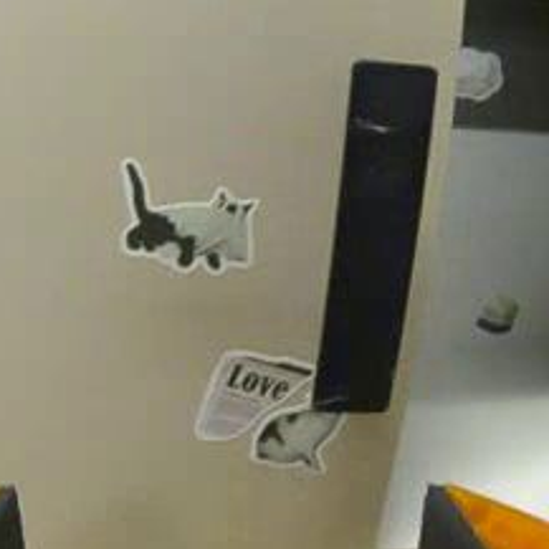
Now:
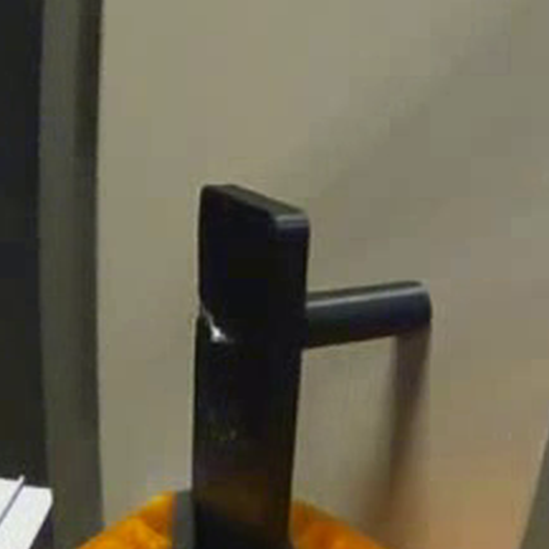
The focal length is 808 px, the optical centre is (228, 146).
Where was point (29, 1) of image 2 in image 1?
out of view
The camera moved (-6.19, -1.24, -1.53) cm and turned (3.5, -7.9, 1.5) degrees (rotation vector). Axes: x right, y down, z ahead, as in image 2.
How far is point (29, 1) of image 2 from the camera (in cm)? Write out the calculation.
Same point in image 1: out of view, so can't triangulate
Estimated depth ≈ 74.4 cm
